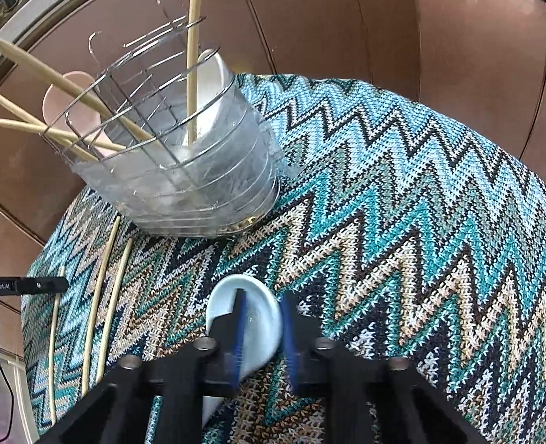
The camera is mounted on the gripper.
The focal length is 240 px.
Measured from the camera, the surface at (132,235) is 20 cm away.
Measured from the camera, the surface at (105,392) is 4 cm away.
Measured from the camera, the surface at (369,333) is 11 cm away.
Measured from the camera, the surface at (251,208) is 15 cm away.
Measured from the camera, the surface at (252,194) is 15 cm away.
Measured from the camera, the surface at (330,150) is 20 cm away.
